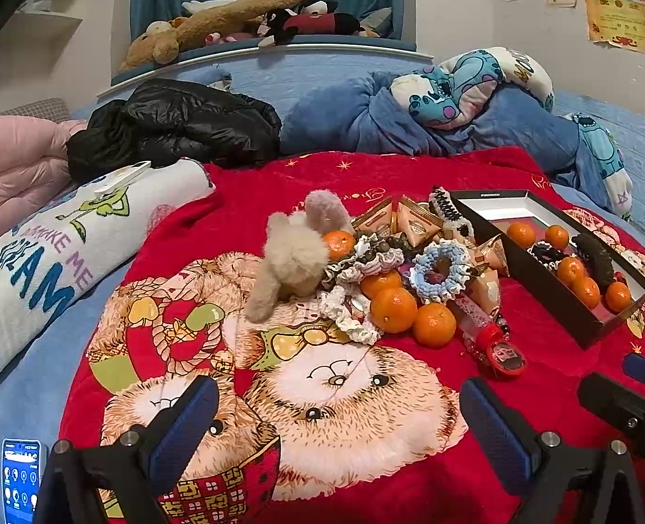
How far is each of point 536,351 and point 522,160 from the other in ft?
2.086

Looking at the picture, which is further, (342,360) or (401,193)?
(401,193)

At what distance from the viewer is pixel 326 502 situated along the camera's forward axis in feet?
0.383

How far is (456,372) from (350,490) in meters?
0.124

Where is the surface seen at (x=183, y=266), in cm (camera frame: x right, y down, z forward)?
(-15.7, 0.2, 29.9)

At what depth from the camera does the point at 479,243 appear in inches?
13.78

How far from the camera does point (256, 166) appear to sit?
676 millimetres

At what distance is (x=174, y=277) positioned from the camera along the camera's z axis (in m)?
0.274

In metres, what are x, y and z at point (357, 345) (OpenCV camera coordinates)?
(0.028, 0.068, 0.226)

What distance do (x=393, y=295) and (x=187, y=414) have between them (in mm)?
182

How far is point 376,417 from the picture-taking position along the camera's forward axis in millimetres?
169

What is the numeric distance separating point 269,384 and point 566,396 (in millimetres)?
243

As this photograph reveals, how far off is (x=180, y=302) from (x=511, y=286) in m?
0.357

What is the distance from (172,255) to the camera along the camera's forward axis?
1.060ft

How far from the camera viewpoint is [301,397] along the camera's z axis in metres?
0.183

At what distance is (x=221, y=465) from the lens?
0.135 metres

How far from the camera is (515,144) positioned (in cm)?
62.0

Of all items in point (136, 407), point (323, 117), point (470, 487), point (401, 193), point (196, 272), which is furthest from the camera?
point (323, 117)

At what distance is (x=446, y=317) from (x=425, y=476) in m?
0.131

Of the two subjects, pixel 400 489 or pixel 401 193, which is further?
pixel 401 193

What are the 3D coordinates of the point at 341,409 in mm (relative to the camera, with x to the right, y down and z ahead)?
(12, 99, 175)

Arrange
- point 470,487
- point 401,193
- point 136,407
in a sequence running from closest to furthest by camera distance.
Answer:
point 470,487 → point 136,407 → point 401,193

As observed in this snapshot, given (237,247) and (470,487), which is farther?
(237,247)
